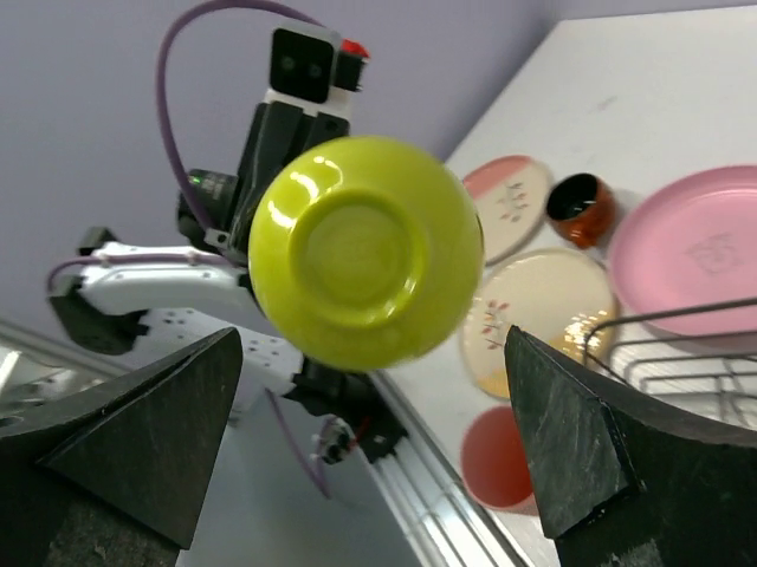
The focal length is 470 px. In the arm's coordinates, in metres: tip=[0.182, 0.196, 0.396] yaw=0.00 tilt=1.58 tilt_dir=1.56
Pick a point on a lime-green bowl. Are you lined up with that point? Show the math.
Lime-green bowl: at (367, 239)
Going straight down, the gripper lands at: (704, 541)
Offset right in the image ≈ 0.003 m
Offset up in the image ≈ 0.039 m
Image right, in the arm's axes = (cos(yaw), sin(yaw)) = (cos(0.00), sin(0.00)) = (1.000, 0.000)
Image up, in the arm's axes = (-sin(yaw), cos(yaw)) = (0.000, 1.000)
Move = offset right × image right + offset up × image up = 0.003 × (1.000, 0.000) + 0.039 × (0.000, 1.000) = (0.003, 0.039) m
Target = tip + move = (0.182, 0.196) + (0.003, 0.039) = (0.185, 0.235) m
Length of the move = √(0.003² + 0.039²) = 0.039 m
Lined up (within 0.02 m)? 0.039 ≥ 0.02, so no
